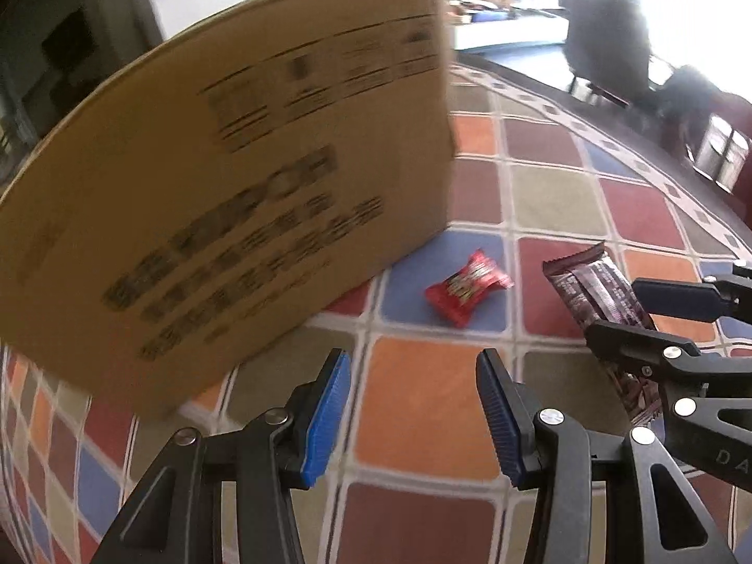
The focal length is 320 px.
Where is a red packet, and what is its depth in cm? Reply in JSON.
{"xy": [467, 288], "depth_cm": 15.9}
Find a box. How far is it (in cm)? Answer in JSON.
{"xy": [235, 212], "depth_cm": 9.5}
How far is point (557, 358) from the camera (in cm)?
14.9
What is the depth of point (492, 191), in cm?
21.7
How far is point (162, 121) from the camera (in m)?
0.058
